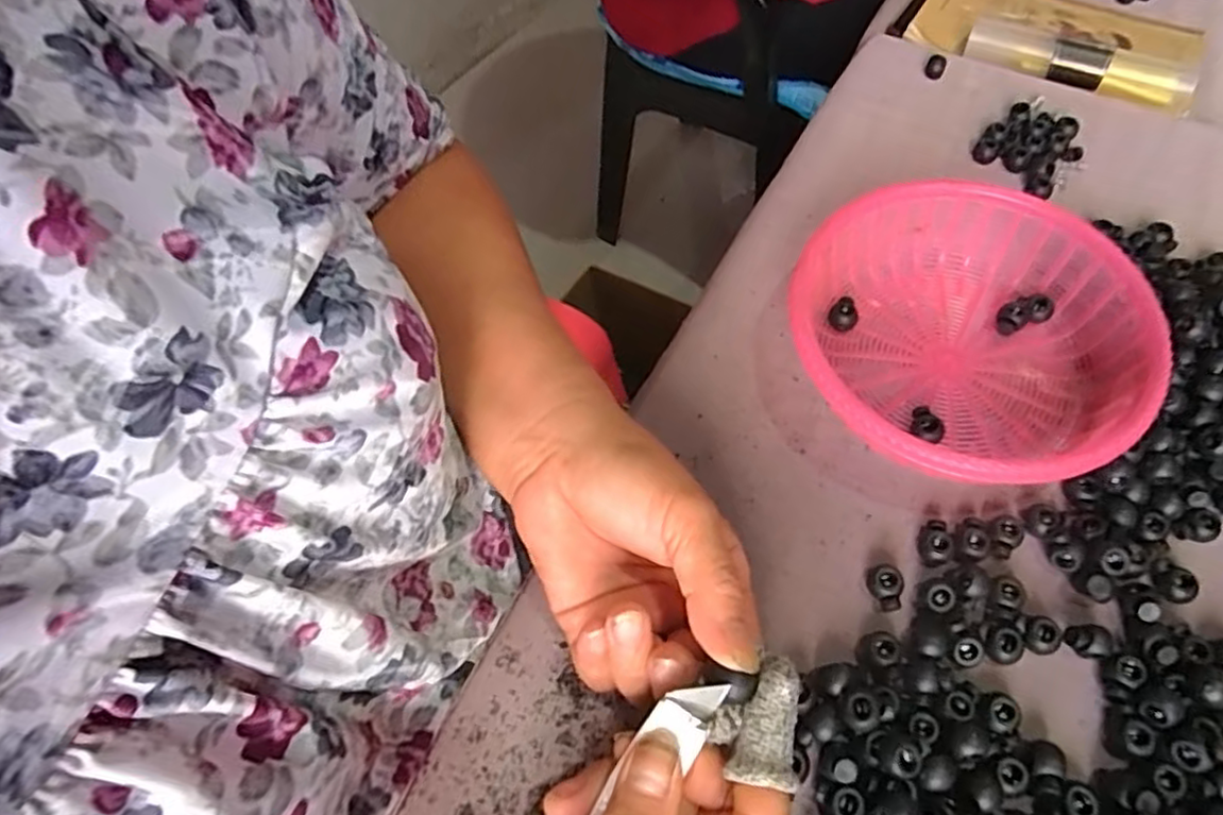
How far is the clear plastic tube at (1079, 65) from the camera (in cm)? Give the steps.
Edge pixels: (971, 30), (1195, 90)
Physical span ≈ 16.1 cm
Apparent span = √((1195 - 971)² + (90 - 30)²) = 232 px
Focal length ≈ 690 px
Depth = focal length × physical span / apparent span = 690 × 16.1 / 232 = 47.9 cm
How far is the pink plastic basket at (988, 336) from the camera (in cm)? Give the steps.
Edge pixels: (788, 328), (1169, 328)
Physical span ≈ 18.9 cm
Apparent span = 1169 - 788 = 381 px
Depth = focal length × physical span / apparent span = 690 × 18.9 / 381 = 34.2 cm
